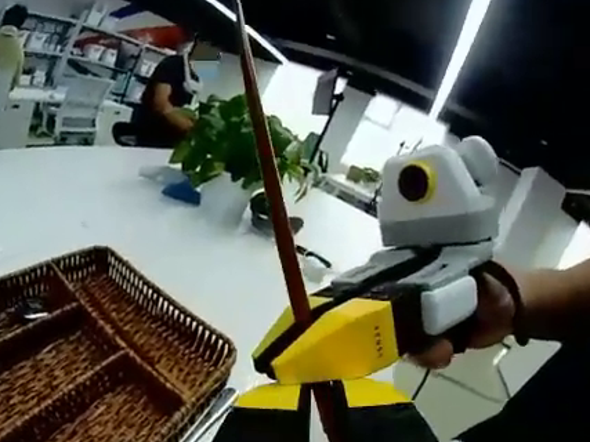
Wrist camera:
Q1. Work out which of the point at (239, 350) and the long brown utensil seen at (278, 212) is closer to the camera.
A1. long brown utensil seen at (278, 212)

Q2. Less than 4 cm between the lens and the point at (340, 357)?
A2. No.

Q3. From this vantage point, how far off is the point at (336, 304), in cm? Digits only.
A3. 13.6

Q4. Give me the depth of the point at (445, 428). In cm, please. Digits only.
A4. 117.9

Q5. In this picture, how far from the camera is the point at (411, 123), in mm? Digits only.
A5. 4715

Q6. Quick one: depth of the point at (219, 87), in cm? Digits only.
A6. 529.9

